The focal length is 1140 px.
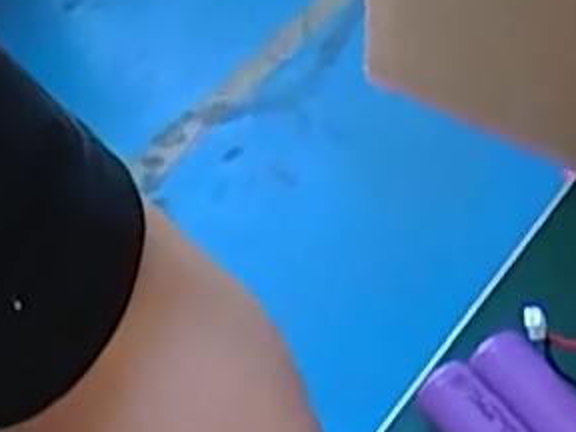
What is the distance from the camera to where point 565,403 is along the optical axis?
0.958ft

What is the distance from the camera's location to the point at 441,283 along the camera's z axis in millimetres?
1551

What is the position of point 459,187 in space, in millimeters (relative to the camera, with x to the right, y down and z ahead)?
(223, -38, 1466)

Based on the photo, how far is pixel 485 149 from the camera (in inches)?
54.25

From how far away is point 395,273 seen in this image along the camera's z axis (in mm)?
1602

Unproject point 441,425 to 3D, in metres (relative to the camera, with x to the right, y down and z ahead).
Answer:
(0.040, 0.055, 0.294)

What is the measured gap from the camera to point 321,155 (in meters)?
1.49

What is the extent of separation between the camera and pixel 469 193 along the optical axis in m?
1.47

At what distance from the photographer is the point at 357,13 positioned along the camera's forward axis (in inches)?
59.59

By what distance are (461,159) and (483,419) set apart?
115.2 centimetres

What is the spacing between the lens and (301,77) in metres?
1.60

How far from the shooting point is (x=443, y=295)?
1577 millimetres

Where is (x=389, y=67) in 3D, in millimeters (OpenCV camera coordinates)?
(35, -51, 391)

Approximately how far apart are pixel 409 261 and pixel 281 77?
0.990ft
